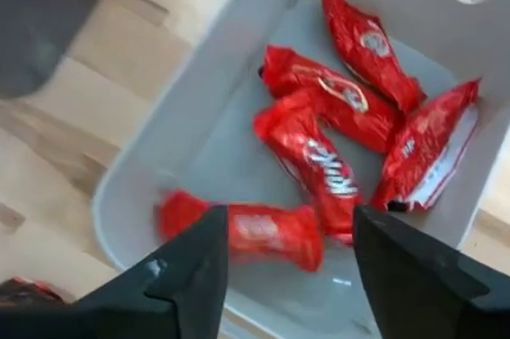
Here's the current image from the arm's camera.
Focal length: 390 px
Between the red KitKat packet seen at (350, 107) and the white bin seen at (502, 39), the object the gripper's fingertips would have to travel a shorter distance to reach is the red KitKat packet.
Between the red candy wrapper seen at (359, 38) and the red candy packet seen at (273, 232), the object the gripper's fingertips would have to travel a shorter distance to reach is the red candy packet.
